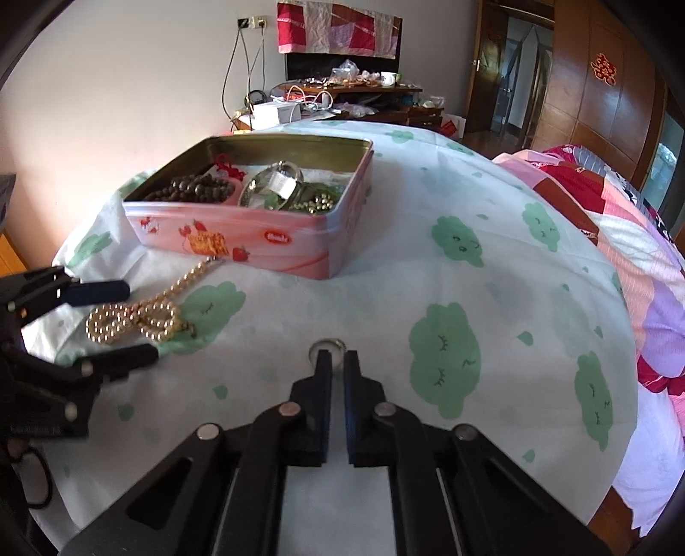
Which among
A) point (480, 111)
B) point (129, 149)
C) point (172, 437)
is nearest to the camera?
point (172, 437)

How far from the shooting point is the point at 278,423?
72mm

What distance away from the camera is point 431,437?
0.227ft

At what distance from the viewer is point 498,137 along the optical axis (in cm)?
270.2

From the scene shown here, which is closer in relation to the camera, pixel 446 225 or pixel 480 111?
pixel 446 225

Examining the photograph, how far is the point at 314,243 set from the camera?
0.473 feet

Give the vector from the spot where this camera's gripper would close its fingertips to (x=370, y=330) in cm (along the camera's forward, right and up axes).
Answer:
(1.4, 1.9, 1.5)

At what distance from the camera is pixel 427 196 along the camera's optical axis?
23.5 centimetres

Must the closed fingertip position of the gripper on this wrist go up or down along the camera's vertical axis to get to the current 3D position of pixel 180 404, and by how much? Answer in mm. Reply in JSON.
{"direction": "down", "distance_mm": 23}

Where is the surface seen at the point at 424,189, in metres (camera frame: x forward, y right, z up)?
(0.244, 0.092, 0.105)

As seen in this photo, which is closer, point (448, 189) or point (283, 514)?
point (283, 514)

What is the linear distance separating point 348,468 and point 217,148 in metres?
0.331

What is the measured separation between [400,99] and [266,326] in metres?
1.874

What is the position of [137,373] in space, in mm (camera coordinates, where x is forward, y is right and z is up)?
(118, -117, -49)

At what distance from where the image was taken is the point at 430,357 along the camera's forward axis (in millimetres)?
131

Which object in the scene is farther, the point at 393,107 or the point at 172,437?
the point at 393,107

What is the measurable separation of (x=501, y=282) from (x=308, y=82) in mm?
1540

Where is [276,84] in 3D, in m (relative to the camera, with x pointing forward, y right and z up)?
(1.168, -0.340, 1.222)

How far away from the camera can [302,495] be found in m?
0.086

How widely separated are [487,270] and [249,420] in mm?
182

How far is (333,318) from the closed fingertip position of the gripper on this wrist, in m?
0.029

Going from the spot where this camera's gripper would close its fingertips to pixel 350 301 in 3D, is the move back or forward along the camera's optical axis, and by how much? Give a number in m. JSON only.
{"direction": "forward", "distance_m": 0.027}

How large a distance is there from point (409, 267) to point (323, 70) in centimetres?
163.2

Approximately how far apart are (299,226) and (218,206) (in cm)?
5.4

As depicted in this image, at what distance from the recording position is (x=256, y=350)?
13.5 cm

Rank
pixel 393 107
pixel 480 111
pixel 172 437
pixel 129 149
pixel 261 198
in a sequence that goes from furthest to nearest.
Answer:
1. pixel 480 111
2. pixel 393 107
3. pixel 129 149
4. pixel 261 198
5. pixel 172 437

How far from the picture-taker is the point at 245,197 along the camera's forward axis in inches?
8.49
